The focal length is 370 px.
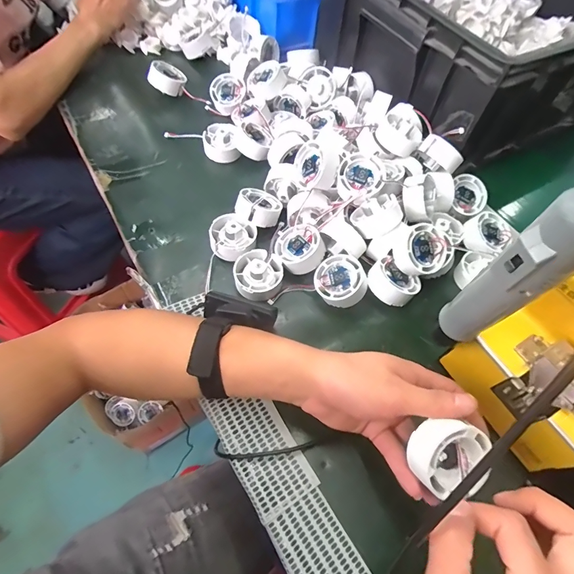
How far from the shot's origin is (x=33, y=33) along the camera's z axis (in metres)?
0.636

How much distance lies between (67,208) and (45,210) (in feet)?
0.134

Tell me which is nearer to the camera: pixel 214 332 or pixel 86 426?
pixel 214 332

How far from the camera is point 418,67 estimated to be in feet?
1.538

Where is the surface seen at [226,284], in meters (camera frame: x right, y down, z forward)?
(-0.070, -0.003, 0.421)

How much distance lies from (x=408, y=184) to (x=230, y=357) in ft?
0.948

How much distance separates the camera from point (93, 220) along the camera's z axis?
2.714 ft

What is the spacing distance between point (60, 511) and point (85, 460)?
0.128 m

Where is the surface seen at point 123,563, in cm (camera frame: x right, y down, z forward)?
(-18.0, 30.3, 40.3)

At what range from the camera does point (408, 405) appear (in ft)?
0.858

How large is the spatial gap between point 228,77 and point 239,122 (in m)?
0.094

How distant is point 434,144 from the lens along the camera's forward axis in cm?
45.2

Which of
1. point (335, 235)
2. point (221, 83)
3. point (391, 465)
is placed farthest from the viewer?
point (221, 83)

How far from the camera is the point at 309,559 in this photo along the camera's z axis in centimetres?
29.0

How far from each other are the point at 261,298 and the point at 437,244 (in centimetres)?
20.0

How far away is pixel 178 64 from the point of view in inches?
25.49

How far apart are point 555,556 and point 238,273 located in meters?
0.334

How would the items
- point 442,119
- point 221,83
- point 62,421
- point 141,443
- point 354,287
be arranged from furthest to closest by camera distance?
1. point 62,421
2. point 141,443
3. point 221,83
4. point 442,119
5. point 354,287

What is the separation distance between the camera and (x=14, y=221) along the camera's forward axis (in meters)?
0.762

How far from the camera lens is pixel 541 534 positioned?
215mm

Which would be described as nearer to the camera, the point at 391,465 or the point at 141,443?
the point at 391,465

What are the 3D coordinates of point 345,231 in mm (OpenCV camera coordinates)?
(68, -65, 430)

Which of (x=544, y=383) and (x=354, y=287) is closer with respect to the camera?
(x=544, y=383)
